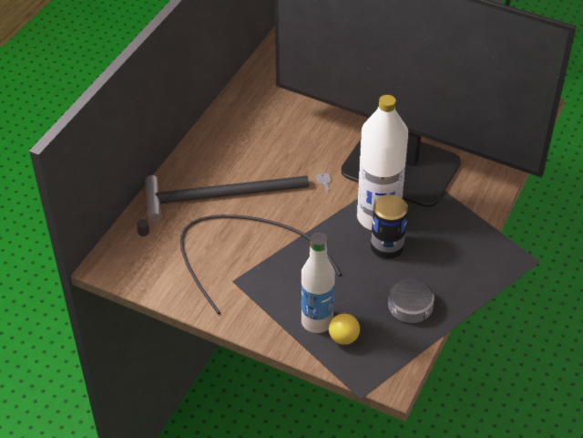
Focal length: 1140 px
<question>Determine whether the ball at pixel (344, 328) is narrower than 0.3 feet. True or false?</question>
<answer>True</answer>
<question>Please report the distance between the lens and the bottle at pixel (381, 158). Roughly is fine.</question>
<answer>About 7 feet</answer>
